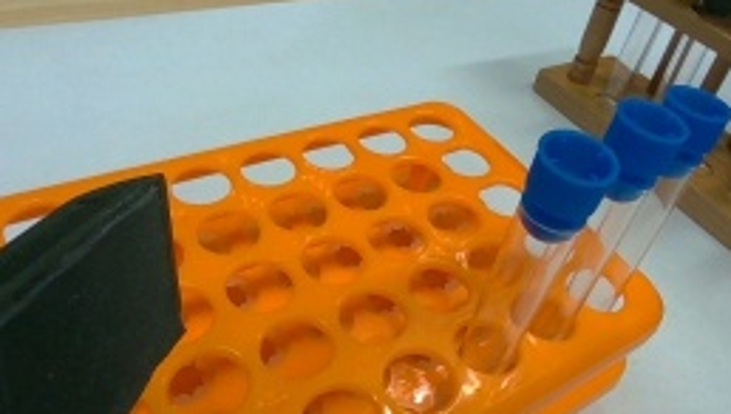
how far away is the spot at column 587, row 7 from the camera in this shot
[A] 481 mm [B] 262 mm
A

The spot at column 18, row 112 is how far from the camera?
[A] 291 mm [B] 1388 mm [C] 133 mm [D] 636 mm
A

how far the spot at column 559, row 208 from the spot at column 259, row 296
[A] 95 mm [B] 57 mm
A

